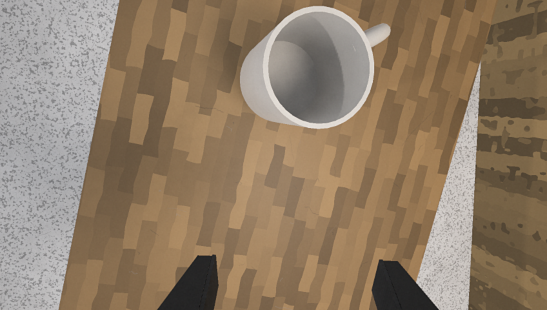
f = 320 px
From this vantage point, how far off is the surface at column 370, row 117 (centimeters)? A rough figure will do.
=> 30 centimeters
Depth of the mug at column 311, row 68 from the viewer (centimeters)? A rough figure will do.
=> 27 centimeters
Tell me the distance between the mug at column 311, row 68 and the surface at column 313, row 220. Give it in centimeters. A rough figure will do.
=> 14 centimeters
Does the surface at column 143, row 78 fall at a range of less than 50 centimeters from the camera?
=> yes
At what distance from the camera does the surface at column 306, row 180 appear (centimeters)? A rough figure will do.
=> 29 centimeters
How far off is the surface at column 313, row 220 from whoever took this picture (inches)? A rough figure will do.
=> 12 inches
